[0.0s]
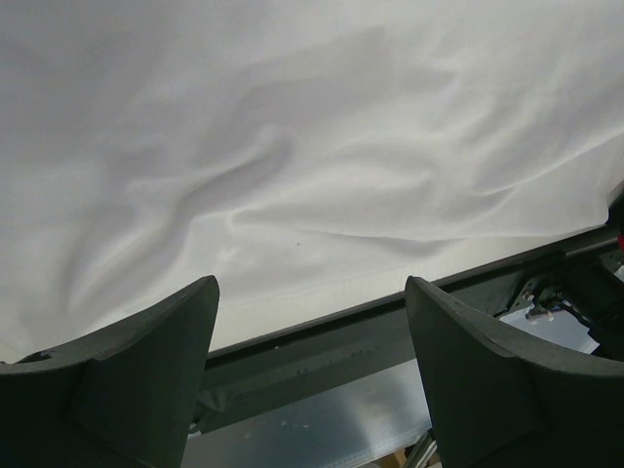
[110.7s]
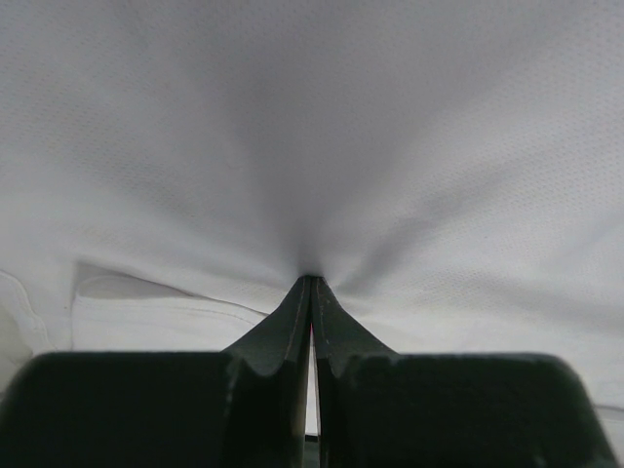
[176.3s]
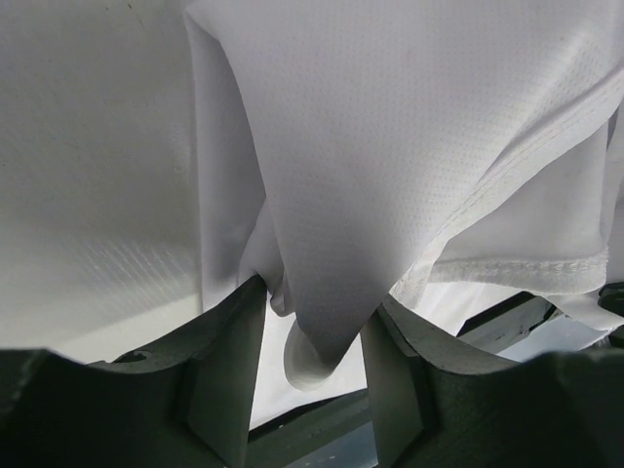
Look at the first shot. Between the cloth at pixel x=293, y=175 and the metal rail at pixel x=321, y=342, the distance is 20.7 cm.
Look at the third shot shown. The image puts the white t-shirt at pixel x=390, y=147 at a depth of 8.6 cm.
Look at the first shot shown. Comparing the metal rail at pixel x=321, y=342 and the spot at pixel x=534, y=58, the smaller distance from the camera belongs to the spot at pixel x=534, y=58.
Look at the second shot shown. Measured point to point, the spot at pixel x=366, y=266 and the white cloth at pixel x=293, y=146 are 5.5 cm apart.
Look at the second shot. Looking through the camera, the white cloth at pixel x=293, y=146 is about 10.3 cm away.
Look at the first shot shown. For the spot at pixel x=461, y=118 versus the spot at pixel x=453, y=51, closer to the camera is the spot at pixel x=453, y=51.
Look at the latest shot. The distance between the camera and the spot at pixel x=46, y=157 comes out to 9.0 cm.
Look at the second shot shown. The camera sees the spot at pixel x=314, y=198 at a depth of 11.6 cm.
